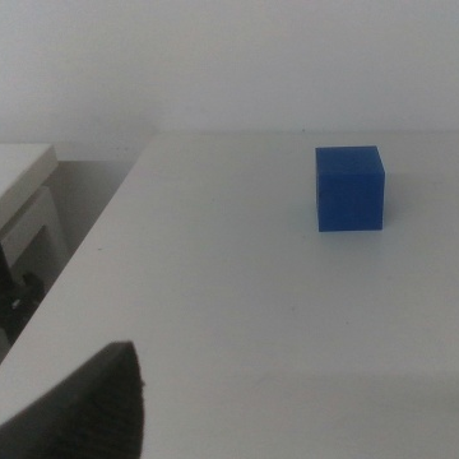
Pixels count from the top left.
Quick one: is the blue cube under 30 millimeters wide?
no
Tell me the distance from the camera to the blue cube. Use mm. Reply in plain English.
Seen from the camera, the blue cube lies at a depth of 437 millimeters.
